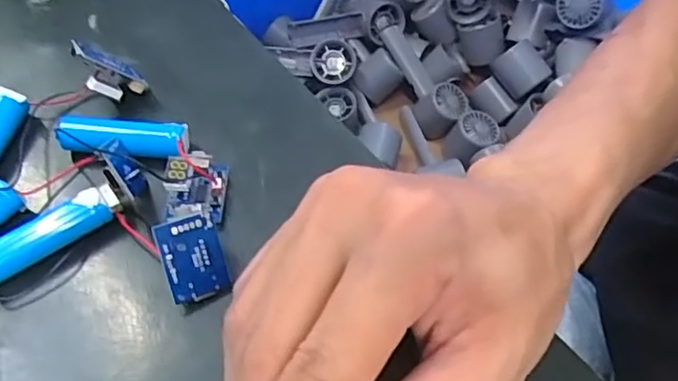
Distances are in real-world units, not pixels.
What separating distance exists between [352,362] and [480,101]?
0.703 meters

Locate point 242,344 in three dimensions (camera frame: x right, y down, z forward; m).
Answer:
(-0.024, 0.039, 0.150)

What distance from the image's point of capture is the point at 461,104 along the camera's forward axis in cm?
75.9

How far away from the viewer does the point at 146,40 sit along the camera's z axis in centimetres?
28.4

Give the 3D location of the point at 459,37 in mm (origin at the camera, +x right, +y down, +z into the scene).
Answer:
(161, -204, 798)

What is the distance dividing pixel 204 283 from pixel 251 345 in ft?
0.239

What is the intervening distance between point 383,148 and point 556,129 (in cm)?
52.3

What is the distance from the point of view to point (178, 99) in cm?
26.9

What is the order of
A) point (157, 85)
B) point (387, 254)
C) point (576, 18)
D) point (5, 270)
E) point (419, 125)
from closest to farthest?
point (387, 254) < point (5, 270) < point (157, 85) < point (576, 18) < point (419, 125)

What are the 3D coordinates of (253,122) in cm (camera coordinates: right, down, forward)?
(-3.7, -3.0, 26.1)

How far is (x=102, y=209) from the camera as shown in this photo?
0.743ft

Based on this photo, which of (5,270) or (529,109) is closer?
(5,270)

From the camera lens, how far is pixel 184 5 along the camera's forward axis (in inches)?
11.78

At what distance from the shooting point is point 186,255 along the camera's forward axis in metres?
0.212

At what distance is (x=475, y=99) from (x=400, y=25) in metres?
0.142

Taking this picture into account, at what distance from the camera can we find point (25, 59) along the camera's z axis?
304 mm

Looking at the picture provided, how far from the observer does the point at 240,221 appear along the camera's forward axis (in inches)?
9.35

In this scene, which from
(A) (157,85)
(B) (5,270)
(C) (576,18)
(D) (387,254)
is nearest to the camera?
(D) (387,254)

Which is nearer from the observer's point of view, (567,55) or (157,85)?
(157,85)

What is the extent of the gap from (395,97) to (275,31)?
0.621 ft

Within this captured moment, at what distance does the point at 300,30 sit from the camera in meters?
0.760

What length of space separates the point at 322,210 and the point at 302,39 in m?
0.639

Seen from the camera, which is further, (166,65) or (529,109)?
(529,109)
